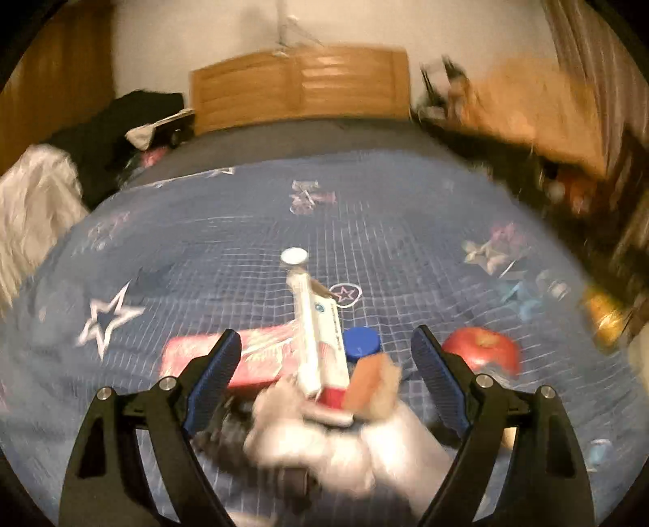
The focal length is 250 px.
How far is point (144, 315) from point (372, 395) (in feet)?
1.00

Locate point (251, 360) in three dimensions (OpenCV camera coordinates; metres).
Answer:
(-0.063, 0.078, 0.191)

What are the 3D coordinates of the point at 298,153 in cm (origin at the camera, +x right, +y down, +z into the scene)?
(-10.2, -40.7, 81.6)

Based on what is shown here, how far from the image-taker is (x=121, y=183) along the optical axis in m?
1.01

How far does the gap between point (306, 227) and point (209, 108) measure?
1.64m

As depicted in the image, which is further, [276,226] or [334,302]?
[276,226]

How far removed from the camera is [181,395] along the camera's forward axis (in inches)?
2.53

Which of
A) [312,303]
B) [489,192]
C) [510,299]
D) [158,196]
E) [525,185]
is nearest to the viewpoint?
[312,303]

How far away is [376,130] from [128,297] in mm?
1202

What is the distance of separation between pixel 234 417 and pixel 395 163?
2.251 ft

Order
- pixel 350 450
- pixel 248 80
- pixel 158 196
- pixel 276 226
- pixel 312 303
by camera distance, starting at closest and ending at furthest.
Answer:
pixel 350 450, pixel 312 303, pixel 276 226, pixel 158 196, pixel 248 80

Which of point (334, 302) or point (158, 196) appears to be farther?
point (158, 196)

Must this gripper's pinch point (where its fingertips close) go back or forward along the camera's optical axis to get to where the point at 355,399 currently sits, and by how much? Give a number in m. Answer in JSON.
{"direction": "forward", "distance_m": 0.031}

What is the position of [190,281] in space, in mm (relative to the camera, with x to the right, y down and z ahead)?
(-199, 20, 325)

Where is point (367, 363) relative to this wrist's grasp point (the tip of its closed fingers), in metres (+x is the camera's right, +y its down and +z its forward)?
(0.032, 0.041, 0.053)

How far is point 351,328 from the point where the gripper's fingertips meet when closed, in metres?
0.12

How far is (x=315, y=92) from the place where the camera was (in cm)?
132.9

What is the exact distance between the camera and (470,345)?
16.6 centimetres

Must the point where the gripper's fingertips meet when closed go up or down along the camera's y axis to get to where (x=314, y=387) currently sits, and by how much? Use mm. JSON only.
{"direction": "down", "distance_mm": 45}

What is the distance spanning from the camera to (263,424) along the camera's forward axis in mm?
135

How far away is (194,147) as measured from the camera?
3.766 feet

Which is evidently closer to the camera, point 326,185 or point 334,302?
point 334,302

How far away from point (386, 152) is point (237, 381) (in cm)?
76.8

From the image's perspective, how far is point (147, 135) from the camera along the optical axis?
1.01 meters

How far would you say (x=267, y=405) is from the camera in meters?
0.15

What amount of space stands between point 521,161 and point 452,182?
32.80 inches

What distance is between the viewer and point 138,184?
0.81 m
